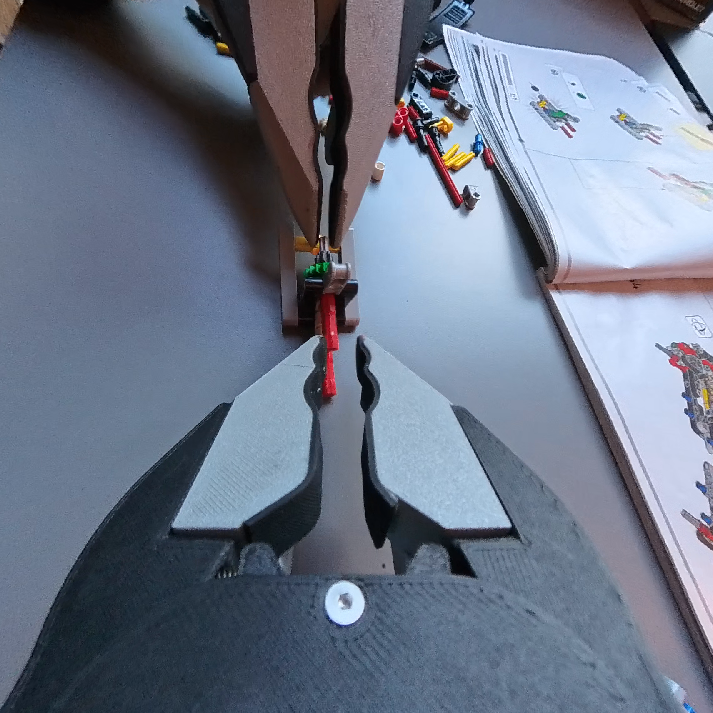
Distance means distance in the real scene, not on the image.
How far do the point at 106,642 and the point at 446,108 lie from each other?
1.147 feet

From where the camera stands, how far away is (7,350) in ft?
0.456

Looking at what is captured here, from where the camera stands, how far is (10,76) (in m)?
0.197

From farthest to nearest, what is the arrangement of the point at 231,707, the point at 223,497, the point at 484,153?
the point at 484,153
the point at 223,497
the point at 231,707

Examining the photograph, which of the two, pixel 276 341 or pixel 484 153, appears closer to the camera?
pixel 276 341

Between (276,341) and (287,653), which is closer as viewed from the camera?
(287,653)

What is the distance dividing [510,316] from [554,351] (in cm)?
3.3

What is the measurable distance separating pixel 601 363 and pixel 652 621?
128 millimetres

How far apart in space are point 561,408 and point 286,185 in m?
0.183

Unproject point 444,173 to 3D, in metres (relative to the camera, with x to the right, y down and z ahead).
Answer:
(0.060, -0.125, 0.242)

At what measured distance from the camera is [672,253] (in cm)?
22.7

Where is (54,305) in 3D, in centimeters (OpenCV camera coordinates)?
(-14.1, -2.3, 15.1)

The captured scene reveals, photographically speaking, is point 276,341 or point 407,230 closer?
point 276,341

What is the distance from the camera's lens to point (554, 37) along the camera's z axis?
36.5 centimetres

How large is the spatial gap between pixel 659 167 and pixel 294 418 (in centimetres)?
35.2

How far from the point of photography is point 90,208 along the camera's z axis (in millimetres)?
175

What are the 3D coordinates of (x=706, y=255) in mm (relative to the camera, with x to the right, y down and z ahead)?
(225, -64, 231)

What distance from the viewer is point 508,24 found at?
0.355 meters

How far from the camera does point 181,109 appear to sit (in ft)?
0.713

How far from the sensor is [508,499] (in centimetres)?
7.0

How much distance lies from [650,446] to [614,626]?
182 millimetres

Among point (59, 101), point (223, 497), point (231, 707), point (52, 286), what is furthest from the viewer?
point (59, 101)

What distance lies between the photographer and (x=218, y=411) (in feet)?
0.296
